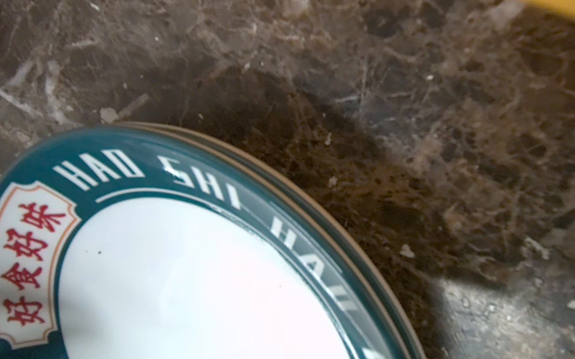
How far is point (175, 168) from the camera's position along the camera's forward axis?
11.9 cm

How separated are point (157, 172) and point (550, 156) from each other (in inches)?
4.69

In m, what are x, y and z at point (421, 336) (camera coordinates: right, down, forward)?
(0.048, 0.052, 0.122)

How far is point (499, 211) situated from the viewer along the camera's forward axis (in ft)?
0.33

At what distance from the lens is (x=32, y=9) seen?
0.17 m

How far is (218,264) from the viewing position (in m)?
0.14

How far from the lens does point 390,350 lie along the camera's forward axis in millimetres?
91

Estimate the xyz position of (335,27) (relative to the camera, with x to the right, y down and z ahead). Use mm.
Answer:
(15, -44, 111)

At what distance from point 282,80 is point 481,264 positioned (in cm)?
8.6

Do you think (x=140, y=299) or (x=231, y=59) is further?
(x=140, y=299)

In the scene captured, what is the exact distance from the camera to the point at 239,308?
0.14m

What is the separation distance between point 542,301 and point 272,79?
109mm

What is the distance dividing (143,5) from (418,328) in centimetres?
14.7

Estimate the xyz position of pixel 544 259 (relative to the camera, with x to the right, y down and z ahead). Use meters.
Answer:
(0.077, 0.022, 0.097)

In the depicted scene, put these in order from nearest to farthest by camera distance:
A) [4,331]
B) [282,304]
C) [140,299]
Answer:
[282,304]
[140,299]
[4,331]

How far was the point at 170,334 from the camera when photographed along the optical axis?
0.538 feet

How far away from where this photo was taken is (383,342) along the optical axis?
0.301 ft

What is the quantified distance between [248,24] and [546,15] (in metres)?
0.09

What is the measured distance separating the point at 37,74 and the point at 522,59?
191 mm

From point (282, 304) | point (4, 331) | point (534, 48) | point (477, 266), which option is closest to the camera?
point (534, 48)

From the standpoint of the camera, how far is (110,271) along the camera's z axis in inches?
6.55

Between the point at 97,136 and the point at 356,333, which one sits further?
the point at 97,136
